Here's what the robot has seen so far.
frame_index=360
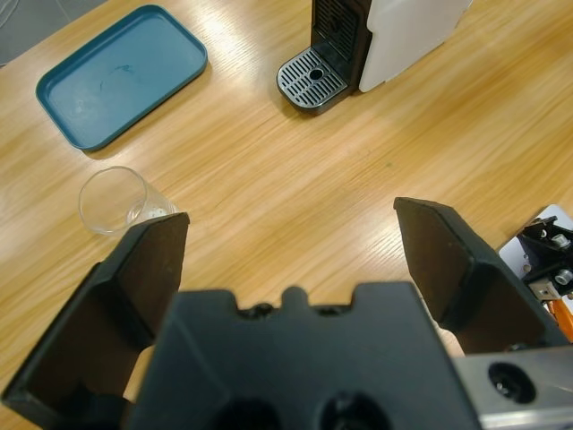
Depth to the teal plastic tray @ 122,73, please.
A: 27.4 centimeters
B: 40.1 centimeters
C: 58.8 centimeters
B
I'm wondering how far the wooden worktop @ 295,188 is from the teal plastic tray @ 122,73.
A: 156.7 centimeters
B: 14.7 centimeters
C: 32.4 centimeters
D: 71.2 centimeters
C
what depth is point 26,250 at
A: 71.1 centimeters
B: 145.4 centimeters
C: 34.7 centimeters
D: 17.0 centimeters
C
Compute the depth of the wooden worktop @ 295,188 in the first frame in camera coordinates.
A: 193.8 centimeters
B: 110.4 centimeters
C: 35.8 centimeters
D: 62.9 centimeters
C
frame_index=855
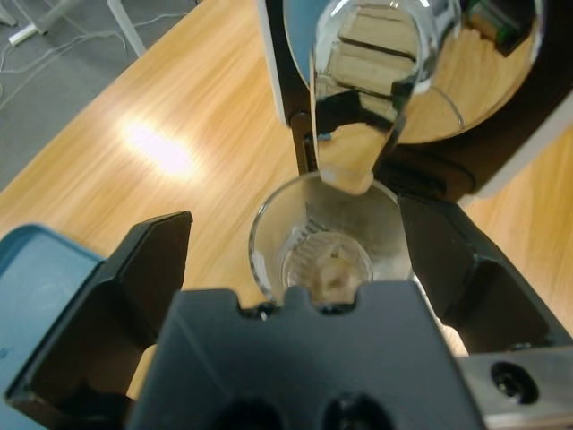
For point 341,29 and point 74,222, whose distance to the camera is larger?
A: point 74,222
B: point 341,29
A
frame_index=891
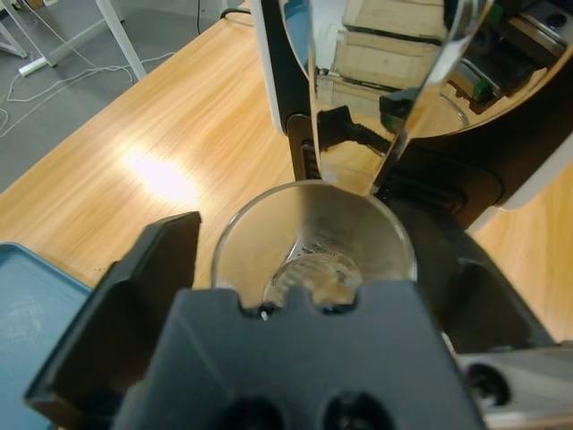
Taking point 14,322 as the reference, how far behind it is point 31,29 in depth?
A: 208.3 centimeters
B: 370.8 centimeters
A
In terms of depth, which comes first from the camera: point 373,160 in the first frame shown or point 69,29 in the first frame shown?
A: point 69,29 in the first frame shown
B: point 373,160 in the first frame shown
B
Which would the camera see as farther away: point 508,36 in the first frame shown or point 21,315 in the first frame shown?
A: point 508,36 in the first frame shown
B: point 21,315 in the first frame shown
A
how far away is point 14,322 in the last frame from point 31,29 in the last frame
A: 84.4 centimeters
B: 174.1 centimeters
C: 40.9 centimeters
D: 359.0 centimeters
D
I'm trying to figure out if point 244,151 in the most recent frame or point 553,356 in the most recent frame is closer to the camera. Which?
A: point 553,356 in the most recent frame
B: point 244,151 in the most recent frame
A
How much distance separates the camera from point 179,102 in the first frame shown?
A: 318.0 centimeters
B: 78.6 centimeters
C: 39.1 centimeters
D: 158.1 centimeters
C
